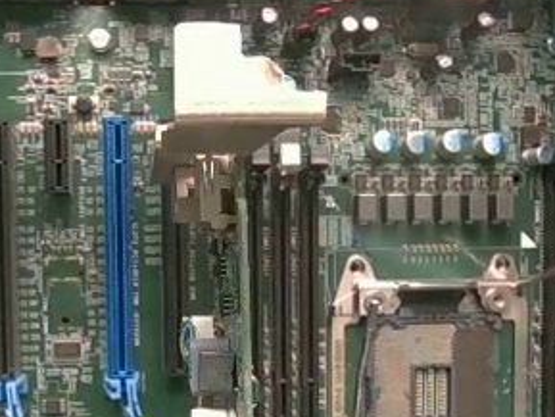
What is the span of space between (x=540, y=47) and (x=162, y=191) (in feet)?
0.50

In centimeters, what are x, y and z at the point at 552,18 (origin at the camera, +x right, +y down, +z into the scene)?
(10.1, -7.0, 30.9)

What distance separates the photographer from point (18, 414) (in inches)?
9.58

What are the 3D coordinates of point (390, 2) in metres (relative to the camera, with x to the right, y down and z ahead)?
(0.039, -0.073, 0.291)

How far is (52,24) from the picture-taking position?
26.8 cm

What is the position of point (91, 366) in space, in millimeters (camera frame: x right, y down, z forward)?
(-67, 56, 262)

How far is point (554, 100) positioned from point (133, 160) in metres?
0.16

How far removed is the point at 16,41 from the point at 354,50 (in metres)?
0.12

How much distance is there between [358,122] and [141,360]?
118 mm

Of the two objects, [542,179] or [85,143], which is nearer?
[85,143]

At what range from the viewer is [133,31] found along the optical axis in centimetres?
27.4

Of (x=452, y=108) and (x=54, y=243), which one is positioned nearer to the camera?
(x=54, y=243)

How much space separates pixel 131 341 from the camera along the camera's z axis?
0.862ft

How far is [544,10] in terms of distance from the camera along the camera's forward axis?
309 mm

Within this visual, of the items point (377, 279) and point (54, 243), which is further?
point (377, 279)

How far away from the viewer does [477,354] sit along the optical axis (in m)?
0.29

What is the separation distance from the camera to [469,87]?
30.0 centimetres

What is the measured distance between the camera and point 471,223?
0.973 feet

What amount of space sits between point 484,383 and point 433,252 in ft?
0.17

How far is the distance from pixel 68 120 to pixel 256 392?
0.390ft

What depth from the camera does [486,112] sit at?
11.85 inches
